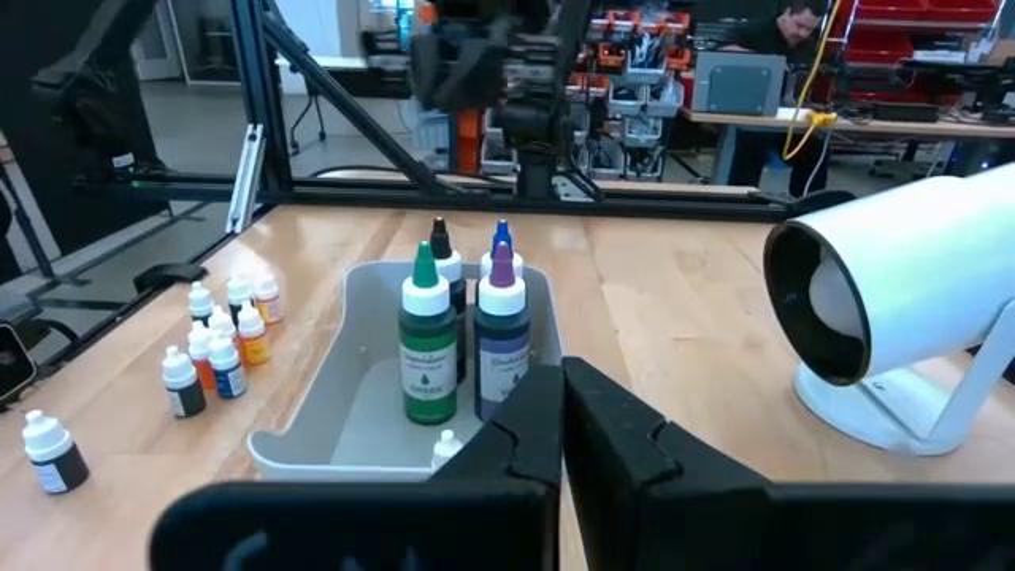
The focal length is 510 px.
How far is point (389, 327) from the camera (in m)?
0.379
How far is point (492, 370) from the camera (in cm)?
31.4
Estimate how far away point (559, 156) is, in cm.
69.5
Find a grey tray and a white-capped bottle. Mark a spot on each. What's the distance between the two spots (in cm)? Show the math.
Grey tray: pixel (351, 438), depth ≈ 31.9 cm
White-capped bottle: pixel (51, 449), depth ≈ 26.6 cm
Offset in the image plane ≈ 14.2 cm
Depth offset = 31.9 − 26.6 = 5.3 cm
Straight-line distance = √(offset in the image plane² + depth offset²) = √(14.2² + 5.3²) = 15.2 cm
